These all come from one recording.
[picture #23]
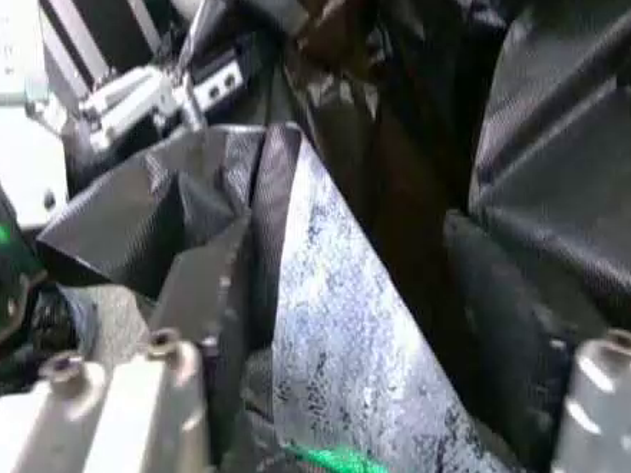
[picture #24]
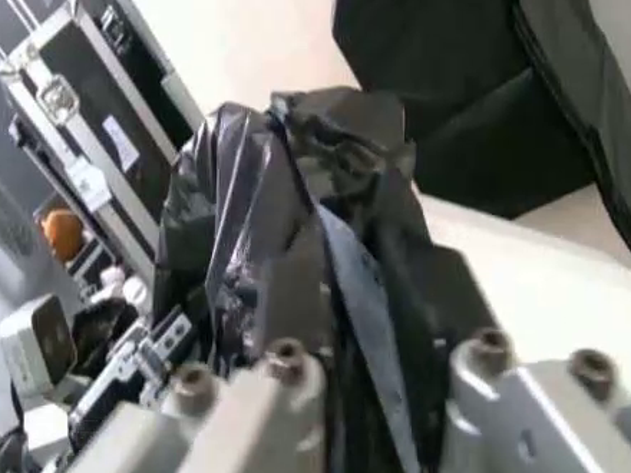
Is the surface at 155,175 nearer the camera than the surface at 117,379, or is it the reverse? the surface at 117,379
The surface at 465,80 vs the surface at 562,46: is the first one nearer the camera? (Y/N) N
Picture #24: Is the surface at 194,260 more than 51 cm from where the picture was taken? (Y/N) N
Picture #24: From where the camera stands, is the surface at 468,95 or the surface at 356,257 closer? the surface at 356,257
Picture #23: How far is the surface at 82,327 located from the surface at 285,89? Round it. 71 cm
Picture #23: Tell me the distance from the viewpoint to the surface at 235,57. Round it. 25 cm
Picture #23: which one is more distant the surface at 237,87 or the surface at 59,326 the surface at 59,326
